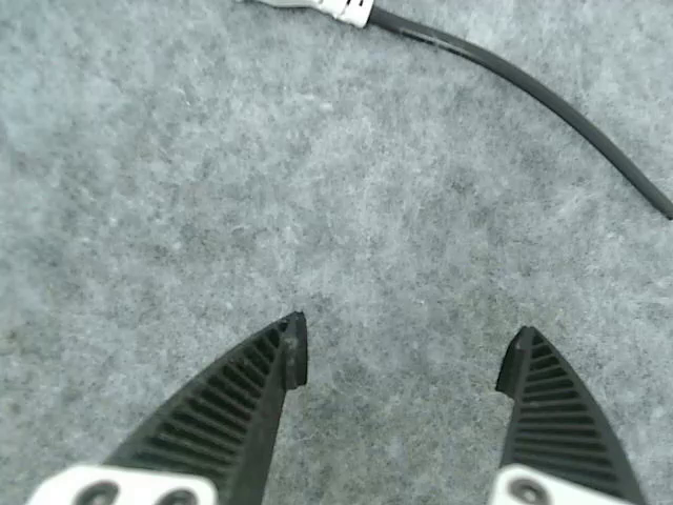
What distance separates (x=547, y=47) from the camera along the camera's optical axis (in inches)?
5.93

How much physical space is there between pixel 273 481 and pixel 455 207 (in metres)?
0.09

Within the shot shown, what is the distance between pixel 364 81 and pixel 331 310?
2.60 inches

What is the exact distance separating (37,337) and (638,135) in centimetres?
18.8

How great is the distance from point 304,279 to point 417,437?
2.26 inches

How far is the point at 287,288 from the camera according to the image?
0.13 meters

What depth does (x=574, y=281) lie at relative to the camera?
153mm

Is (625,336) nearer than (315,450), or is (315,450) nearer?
(315,450)

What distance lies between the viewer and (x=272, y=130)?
0.13 meters

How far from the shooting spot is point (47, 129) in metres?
0.12

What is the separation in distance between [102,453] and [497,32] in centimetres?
16.2

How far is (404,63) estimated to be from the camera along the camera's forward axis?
0.14m

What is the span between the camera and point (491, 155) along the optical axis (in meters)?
0.15

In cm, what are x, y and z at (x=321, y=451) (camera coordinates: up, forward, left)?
(-5.5, 13.2, 0.7)

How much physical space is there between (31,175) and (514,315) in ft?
0.45

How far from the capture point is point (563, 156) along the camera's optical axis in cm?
15.2

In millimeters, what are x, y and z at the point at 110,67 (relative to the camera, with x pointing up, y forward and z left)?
(46, 119, 59)

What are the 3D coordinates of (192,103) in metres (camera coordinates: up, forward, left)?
(0.039, 0.124, 0.040)

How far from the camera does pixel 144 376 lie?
0.12 m

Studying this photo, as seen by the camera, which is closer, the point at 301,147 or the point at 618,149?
the point at 301,147

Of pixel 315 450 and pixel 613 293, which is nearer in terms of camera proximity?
pixel 315 450
